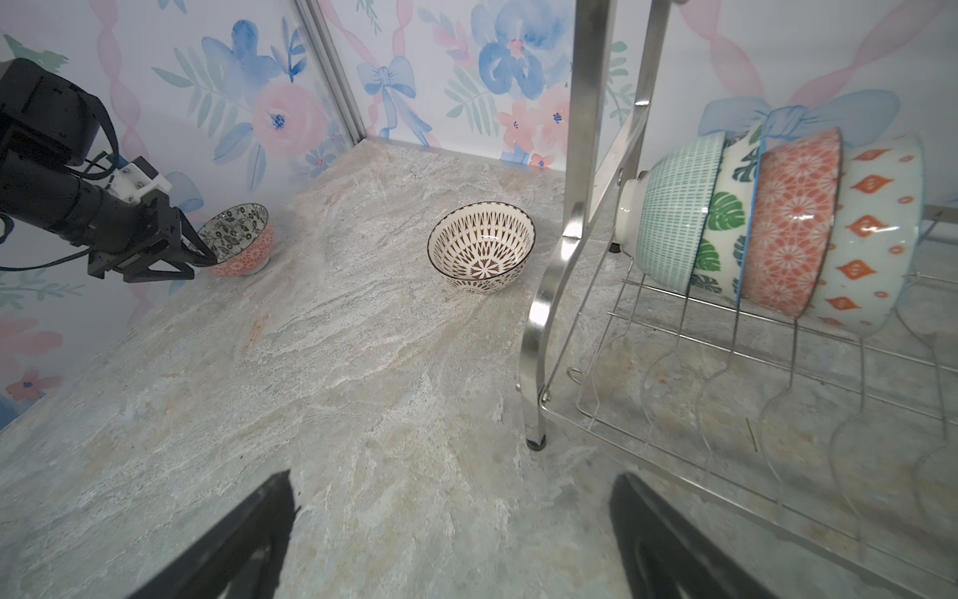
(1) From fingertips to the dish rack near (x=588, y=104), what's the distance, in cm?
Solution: It's 15.1 centimeters.
